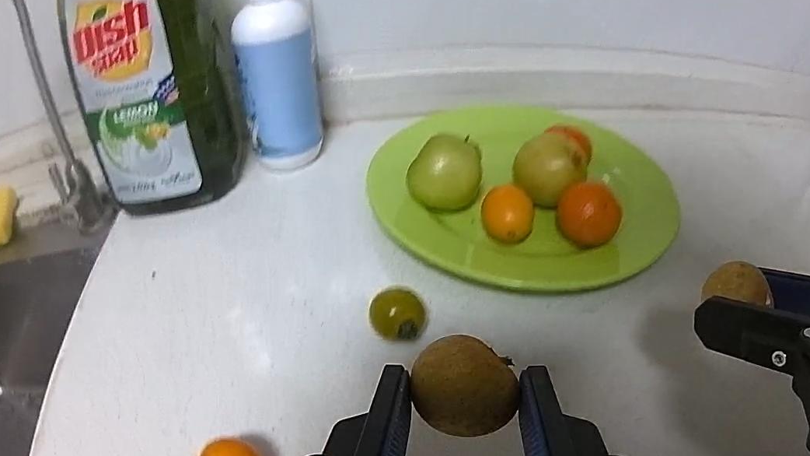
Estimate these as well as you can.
Is it false that the green dish soap bottle near (148, 54) sits right of the photo's centre?
yes
If they were matching objects, which would take up fewer pixels in this wrist-camera shot, the green dish soap bottle near (148, 54) or the brown fruit near (462, 387)?
the green dish soap bottle
Is the small orange near (588, 212)'s pixel column index in the image higher than the brown fruit near (462, 387)'s?
yes
If this image were split down the middle into two tiles, which tile would lack the small orange near (588, 212), right or left?
left
If the green dish soap bottle near (148, 54) swapped spots with whatever lies at the centre of the frame, would the centre item head left or right?
left
After applying np.flipud to the image, which would appear higher, the small orange near (588, 212) or the green dish soap bottle near (148, 54)?
the small orange
